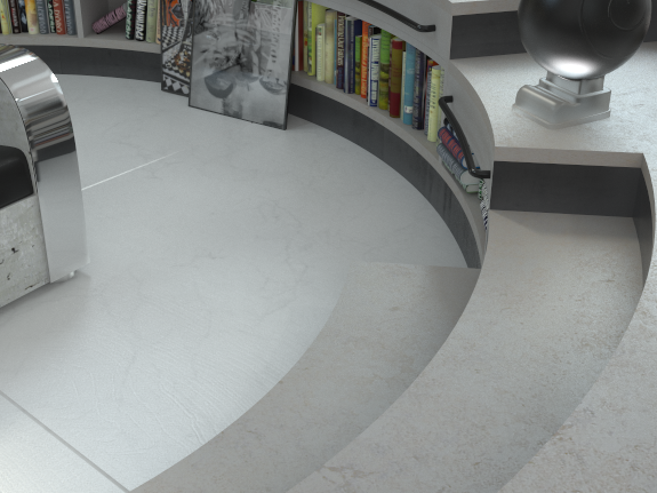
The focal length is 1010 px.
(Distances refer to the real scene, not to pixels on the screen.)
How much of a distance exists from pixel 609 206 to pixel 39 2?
2870mm

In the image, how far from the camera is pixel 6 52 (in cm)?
272

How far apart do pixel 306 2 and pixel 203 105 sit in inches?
23.9

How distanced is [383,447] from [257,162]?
2.03 metres

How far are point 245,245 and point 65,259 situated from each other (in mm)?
563

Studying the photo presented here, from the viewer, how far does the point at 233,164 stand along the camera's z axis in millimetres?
3663

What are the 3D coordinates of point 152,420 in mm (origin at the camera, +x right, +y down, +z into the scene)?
(-417, 411, 2382)

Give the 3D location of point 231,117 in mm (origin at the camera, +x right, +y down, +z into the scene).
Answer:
(-392, -521, 4061)

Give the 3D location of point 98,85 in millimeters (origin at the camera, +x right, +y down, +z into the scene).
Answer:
(-1010, -709, 4389)

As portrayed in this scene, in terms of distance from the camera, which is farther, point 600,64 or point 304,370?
point 600,64

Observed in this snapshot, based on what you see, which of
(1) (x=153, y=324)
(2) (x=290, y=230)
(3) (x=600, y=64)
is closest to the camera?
(3) (x=600, y=64)

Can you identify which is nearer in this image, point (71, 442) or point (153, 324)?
point (71, 442)

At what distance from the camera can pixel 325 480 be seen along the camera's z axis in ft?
5.61

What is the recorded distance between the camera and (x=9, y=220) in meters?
2.67

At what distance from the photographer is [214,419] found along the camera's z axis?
239 centimetres

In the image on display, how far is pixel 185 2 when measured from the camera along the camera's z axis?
4087mm

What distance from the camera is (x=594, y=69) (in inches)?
99.7

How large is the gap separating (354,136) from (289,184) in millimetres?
432

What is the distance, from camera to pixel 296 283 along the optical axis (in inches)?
116

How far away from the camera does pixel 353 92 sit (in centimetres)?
381

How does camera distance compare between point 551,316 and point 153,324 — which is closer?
point 551,316

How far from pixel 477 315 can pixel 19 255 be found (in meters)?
1.30

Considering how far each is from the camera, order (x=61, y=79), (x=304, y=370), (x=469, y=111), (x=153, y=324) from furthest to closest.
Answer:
(x=61, y=79) → (x=469, y=111) → (x=153, y=324) → (x=304, y=370)
